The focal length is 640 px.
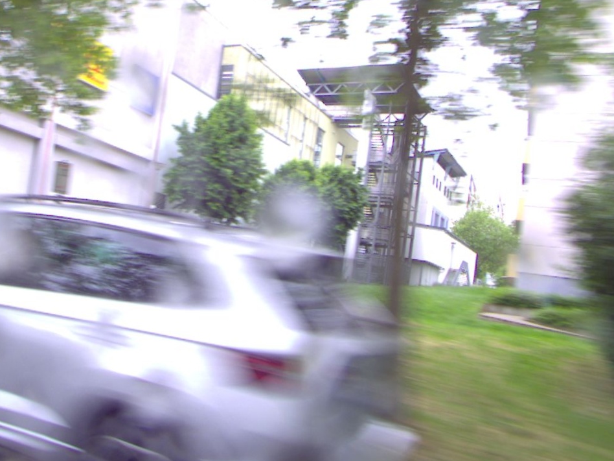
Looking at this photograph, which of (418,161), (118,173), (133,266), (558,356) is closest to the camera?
(133,266)

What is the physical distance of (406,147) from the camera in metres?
5.84

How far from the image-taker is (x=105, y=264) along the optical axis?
9.28ft

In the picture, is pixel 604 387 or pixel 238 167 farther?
pixel 238 167

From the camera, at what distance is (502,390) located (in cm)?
869

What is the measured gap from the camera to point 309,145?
5236 centimetres

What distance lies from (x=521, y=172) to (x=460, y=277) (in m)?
47.5

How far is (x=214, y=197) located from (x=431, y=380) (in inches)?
861

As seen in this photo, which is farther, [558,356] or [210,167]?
[210,167]

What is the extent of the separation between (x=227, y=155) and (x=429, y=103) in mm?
24514

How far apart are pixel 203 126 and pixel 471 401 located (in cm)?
2575

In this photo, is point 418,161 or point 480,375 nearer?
point 418,161

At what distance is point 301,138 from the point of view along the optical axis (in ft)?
167

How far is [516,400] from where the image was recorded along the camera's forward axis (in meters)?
8.43

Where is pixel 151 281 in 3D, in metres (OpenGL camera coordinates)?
(-0.71, -0.22, -2.85)

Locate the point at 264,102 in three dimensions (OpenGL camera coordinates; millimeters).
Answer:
(-559, 1565, -8159)

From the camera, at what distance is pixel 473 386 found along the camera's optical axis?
8.51m

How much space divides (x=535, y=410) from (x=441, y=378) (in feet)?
4.52

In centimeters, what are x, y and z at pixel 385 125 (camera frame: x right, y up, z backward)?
(116, 158, -1040)

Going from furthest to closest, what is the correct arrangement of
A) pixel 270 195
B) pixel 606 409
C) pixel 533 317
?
pixel 270 195, pixel 533 317, pixel 606 409

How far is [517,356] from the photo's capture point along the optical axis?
1254 centimetres

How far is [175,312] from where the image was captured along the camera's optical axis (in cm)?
279

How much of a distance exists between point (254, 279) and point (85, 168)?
2611 centimetres
